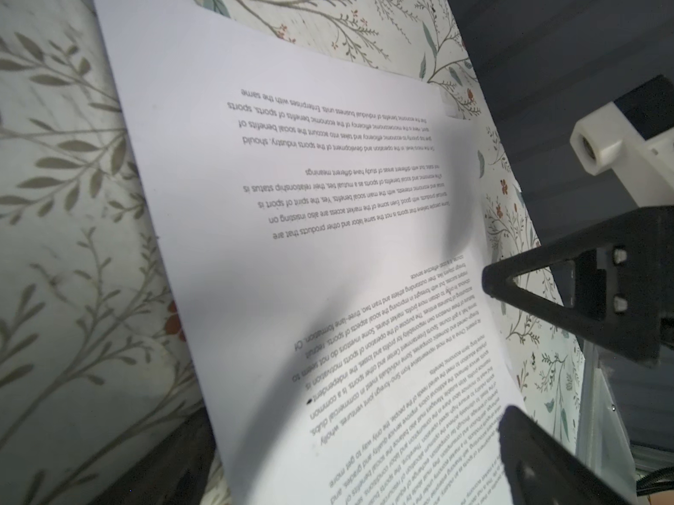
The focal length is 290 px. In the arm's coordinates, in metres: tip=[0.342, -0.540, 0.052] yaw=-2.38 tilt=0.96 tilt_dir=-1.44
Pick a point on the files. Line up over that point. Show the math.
Files: at (323, 267)
Going straight down, the gripper lands at: (302, 408)
Error right in the image ~ 0.007 m
Error up in the image ~ 0.055 m
Image right, in the arm's axes = (cos(yaw), sin(yaw)) = (cos(-2.38), sin(-2.38)) = (-0.724, -0.690)
Image up, in the arm's axes = (-sin(yaw), cos(yaw)) = (0.690, -0.724)
Move = error right * image right + error up * image up = 0.007 * (-0.724, -0.690) + 0.055 * (0.690, -0.724) = (0.033, -0.045) m
Target = tip + move = (0.342, -0.540) + (0.033, -0.045) = (0.375, -0.585) m
Distance to move = sqrt(0.033**2 + (-0.045)**2) = 0.056 m
Lined up already (within 0.02 m)? 0.056 >= 0.02, so no
